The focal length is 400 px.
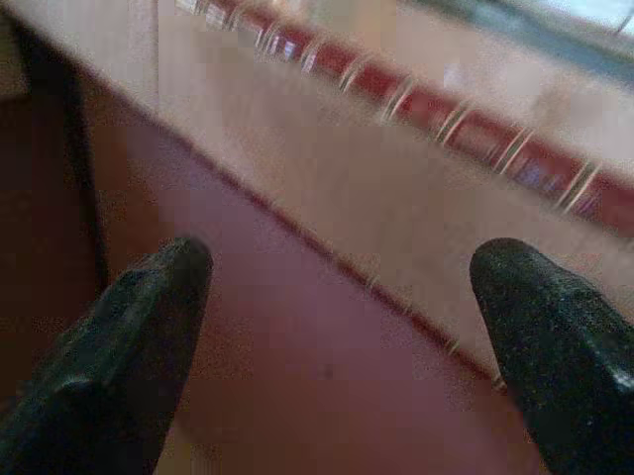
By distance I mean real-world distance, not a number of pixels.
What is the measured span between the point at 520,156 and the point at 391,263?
6.0 centimetres

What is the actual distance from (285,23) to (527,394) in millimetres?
153

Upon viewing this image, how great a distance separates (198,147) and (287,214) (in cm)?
6.7

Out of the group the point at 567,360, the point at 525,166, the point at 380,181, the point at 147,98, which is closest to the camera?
the point at 567,360

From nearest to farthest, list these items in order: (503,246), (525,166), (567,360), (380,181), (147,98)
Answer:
(567,360)
(503,246)
(525,166)
(380,181)
(147,98)

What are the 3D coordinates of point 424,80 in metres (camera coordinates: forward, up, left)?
(0.144, 0.054, -0.039)

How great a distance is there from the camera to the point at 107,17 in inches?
8.62

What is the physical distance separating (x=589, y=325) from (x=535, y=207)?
0.058 m

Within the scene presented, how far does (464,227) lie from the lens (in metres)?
0.130

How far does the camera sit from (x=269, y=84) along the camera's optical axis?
0.521 ft

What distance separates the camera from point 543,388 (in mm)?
71

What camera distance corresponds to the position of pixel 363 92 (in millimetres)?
138

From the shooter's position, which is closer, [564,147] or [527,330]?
[527,330]

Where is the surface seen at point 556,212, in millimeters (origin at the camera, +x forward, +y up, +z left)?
(110, 5, -67)

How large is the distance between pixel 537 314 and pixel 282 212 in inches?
5.22

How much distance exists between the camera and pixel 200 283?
9.1 cm

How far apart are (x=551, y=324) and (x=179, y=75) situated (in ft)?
0.627

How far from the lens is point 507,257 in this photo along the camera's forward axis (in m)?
0.090

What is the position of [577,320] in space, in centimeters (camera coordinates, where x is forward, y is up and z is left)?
(6.5, -1.5, -4.2)

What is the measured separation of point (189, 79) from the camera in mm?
193

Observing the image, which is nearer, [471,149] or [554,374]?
[554,374]

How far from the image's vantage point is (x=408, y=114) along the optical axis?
0.132 meters

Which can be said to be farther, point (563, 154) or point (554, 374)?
point (563, 154)
